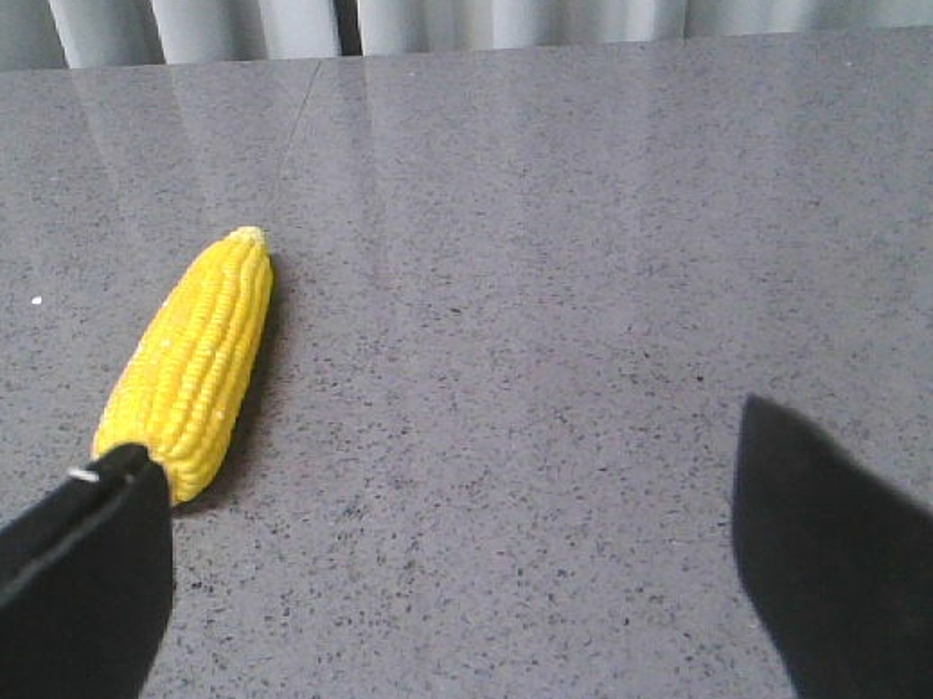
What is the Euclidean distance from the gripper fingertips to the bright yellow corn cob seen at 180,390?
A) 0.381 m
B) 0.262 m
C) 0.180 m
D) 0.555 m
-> B
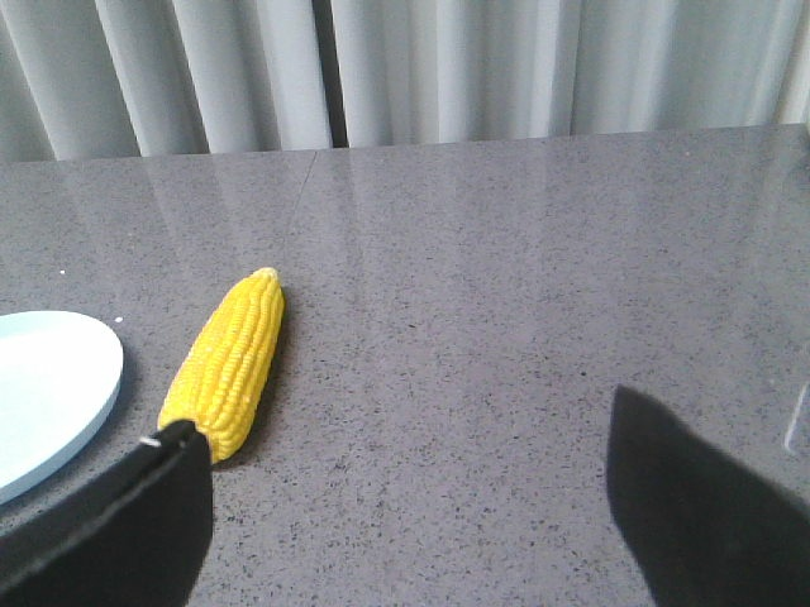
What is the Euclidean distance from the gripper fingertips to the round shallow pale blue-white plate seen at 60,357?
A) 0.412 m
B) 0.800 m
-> A
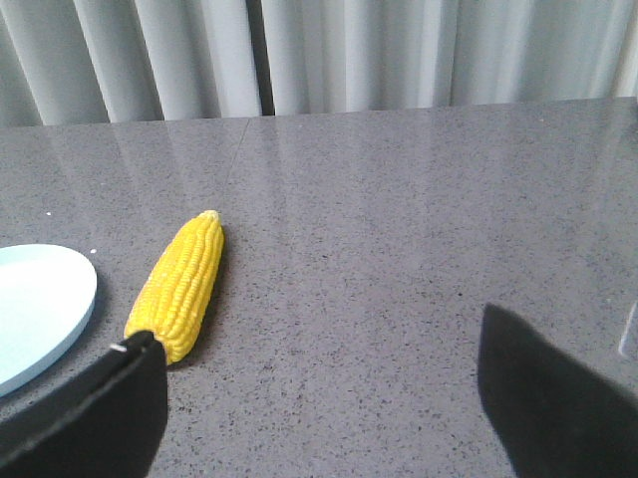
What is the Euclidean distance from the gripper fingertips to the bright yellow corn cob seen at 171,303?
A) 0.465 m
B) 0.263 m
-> B
